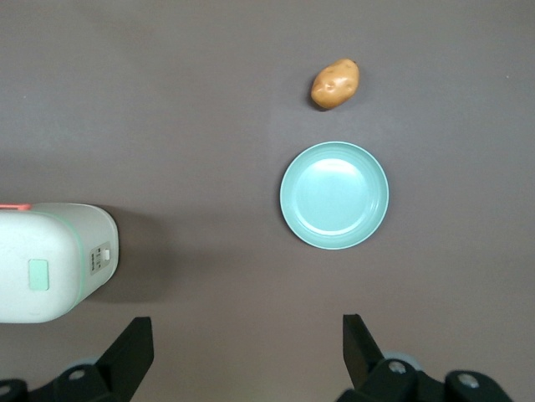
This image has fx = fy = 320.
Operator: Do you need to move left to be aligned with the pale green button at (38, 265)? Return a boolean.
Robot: True
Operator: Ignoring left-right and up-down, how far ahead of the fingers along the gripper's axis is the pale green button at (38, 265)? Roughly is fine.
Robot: 11 inches
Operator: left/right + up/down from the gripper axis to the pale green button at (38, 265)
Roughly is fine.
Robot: Left 12 inches / down 3 inches
